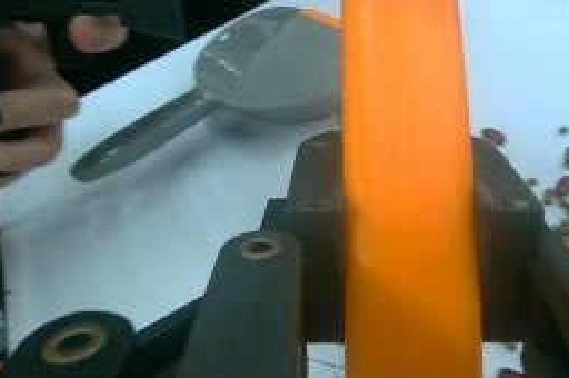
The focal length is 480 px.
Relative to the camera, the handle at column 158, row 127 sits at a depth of 33.4 cm.
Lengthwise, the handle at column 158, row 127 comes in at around 10.1 cm.
